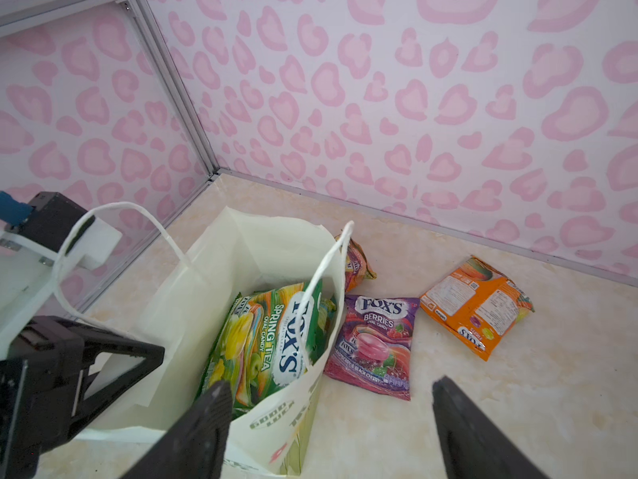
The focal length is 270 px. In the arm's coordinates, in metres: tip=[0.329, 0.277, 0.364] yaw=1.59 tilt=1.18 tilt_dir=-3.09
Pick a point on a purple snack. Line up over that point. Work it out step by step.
Purple snack: at (377, 345)
Where the gripper would land: (354, 466)
Offset right in the picture ≈ 0.044 m
Offset up in the picture ≈ 0.134 m
Picture right, in the arm's axes = (cos(yaw), sin(yaw)) = (cos(1.59), sin(1.59)) = (-0.019, 1.000)
Picture up, in the arm's axes = (-sin(yaw), cos(yaw)) = (-1.000, -0.019)
Move = offset right * picture right + offset up * picture up = 0.044 * (-0.019, 1.000) + 0.134 * (-1.000, -0.019) = (-0.135, 0.041) m
Goal = tip + move = (0.329, 0.277) + (-0.135, 0.041) = (0.194, 0.318) m
Distance to move = sqrt((-0.135)^2 + 0.041^2) = 0.141 m
Lined up before the move (within 0.02 m)? 0.141 >= 0.02, so no
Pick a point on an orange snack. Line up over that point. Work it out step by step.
Orange snack: at (477, 307)
Where the gripper would land: (354, 466)
Offset right in the picture ≈ 0.216 m
Offset up in the picture ≈ 0.193 m
Picture right, in the arm's axes = (cos(yaw), sin(yaw)) = (cos(1.59), sin(1.59)) = (-0.019, 1.000)
Picture up, in the arm's axes = (-sin(yaw), cos(yaw)) = (-1.000, -0.019)
Move = offset right * picture right + offset up * picture up = 0.216 * (-0.019, 1.000) + 0.193 * (-1.000, -0.019) = (-0.197, 0.212) m
Goal = tip + move = (0.329, 0.277) + (-0.197, 0.212) = (0.132, 0.489) m
Distance to move = sqrt((-0.197)^2 + 0.212^2) = 0.289 m
Lined up before the move (within 0.02 m)? 0.289 >= 0.02, so no
